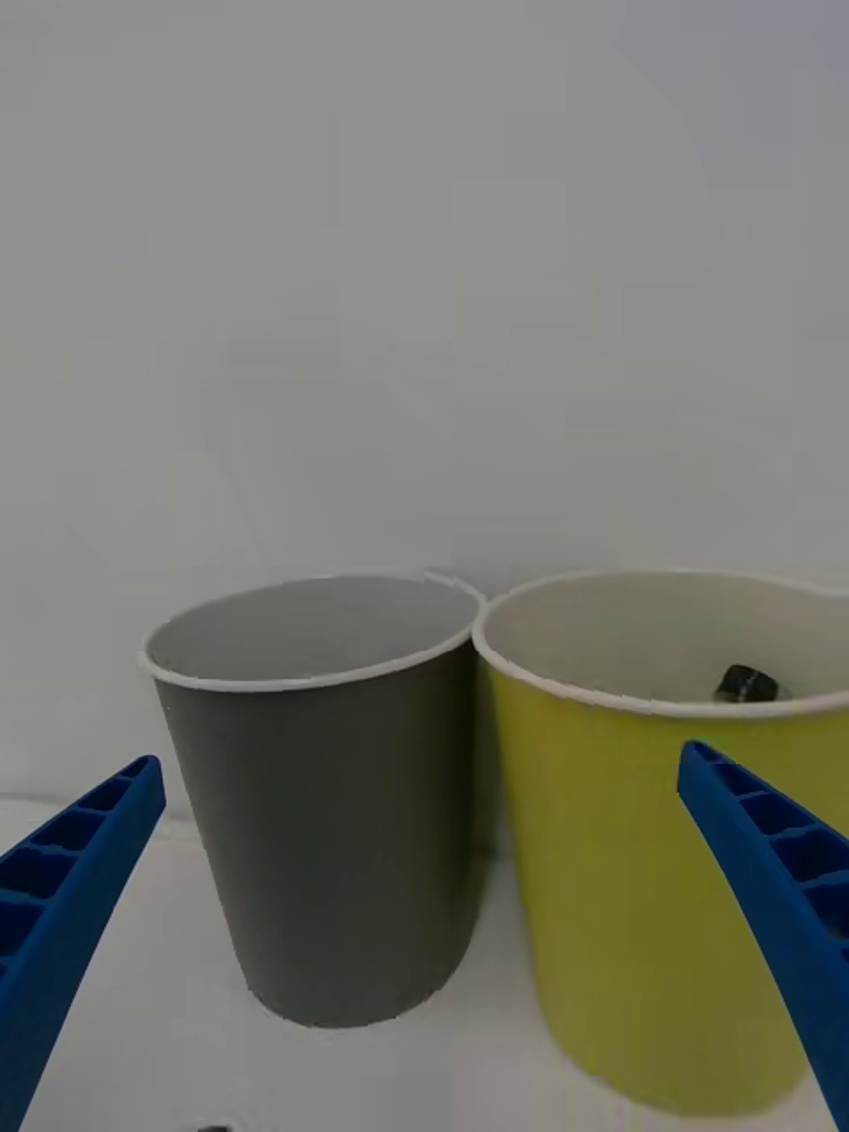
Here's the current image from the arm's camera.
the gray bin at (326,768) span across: 0.16 metres
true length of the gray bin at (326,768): 0.28 metres
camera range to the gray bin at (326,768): 0.34 metres
